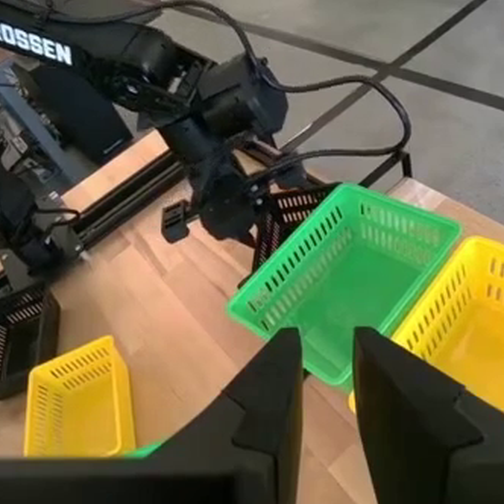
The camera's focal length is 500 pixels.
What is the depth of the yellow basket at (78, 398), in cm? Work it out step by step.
Physical size ≈ 12.4 cm
Edge pixels: (28, 396), (129, 396)
Size in the image = 129 - 28 = 101 px
Distance = focal length · physical size / size in the image = 500 · 12.4 / 101 = 61.4 cm
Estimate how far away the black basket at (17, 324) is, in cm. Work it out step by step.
Physical size ≈ 16.5 cm
Edge pixels: (0, 398), (29, 287)
Size in the image = √((29 - 0)² + (398 - 287)²) = 115 px
Distance = focal length · physical size / size in the image = 500 · 16.5 / 115 = 71.7 cm
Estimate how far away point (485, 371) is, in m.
0.361
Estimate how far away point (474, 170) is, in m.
1.601
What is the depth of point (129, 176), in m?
0.896
